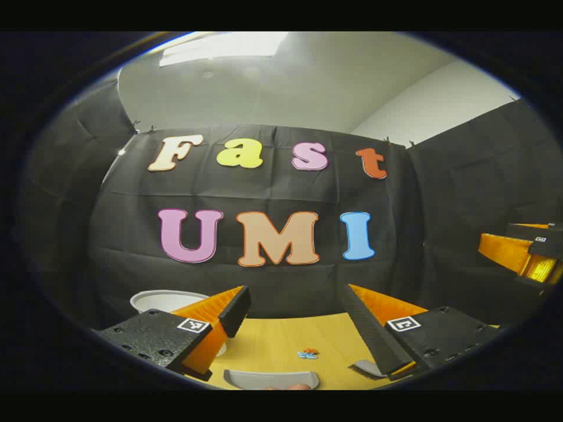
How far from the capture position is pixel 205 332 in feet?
0.205

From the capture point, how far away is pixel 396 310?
0.075 meters

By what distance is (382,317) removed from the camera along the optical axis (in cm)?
7.2

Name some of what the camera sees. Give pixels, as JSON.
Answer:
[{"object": "dustpan", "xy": [271, 379]}, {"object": "broom", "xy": [368, 368]}, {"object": "white garbage bin", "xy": [168, 300]}, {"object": "small trash", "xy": [308, 355]}]

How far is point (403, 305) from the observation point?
0.077 m

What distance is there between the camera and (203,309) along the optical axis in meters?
0.089

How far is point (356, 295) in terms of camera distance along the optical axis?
10.5cm

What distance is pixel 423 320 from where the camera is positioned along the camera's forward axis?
0.170 ft

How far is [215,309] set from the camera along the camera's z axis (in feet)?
0.308
